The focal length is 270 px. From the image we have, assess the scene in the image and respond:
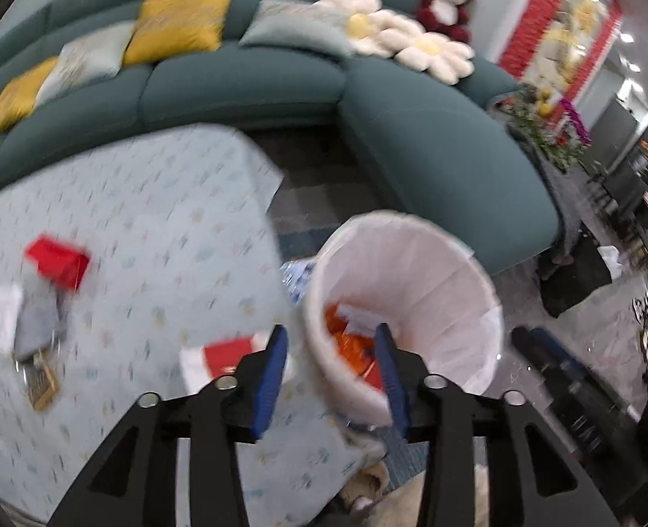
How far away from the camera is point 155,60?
2.171 feet

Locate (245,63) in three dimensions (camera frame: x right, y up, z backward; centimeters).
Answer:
(-26.2, 65.2, -69.5)

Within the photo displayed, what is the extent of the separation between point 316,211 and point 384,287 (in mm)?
563

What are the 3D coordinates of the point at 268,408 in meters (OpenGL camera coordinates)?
(-0.020, -0.050, -0.084)

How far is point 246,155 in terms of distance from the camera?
0.40 m

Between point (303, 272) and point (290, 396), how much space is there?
0.33 m

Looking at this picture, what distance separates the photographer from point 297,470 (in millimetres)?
192

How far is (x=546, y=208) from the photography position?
63.2cm

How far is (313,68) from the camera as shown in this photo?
2.526 feet

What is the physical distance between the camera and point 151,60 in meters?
0.65

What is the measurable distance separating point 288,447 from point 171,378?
0.12 metres

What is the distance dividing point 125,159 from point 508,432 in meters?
0.53

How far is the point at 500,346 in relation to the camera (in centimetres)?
26.8

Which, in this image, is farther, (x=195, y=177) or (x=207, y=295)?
(x=195, y=177)

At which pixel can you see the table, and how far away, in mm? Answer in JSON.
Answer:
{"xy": [151, 202], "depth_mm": 309}

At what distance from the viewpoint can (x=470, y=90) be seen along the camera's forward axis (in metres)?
1.02

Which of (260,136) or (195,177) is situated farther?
(260,136)

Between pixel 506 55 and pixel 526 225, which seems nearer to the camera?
pixel 526 225
